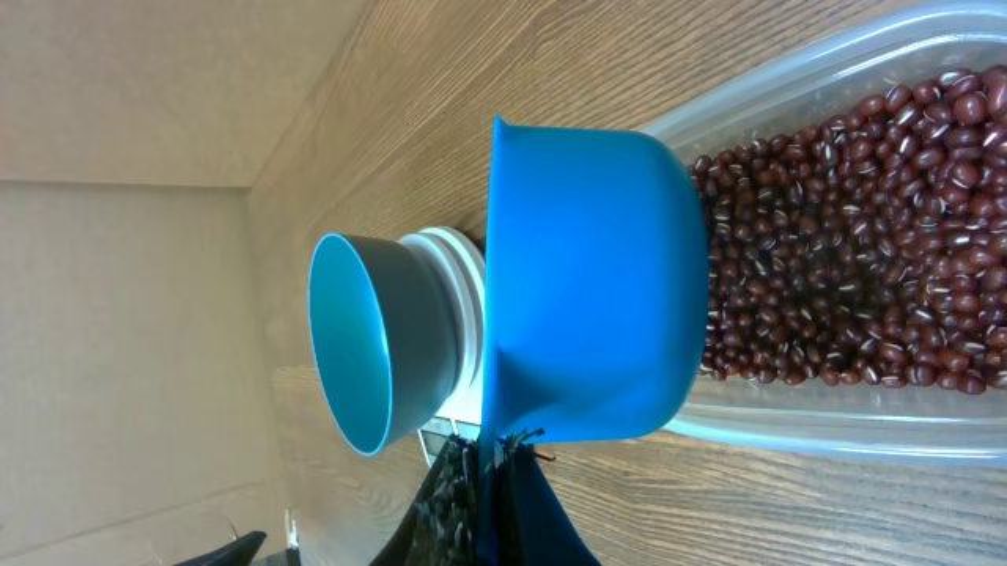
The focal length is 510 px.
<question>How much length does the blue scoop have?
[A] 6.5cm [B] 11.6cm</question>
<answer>A</answer>
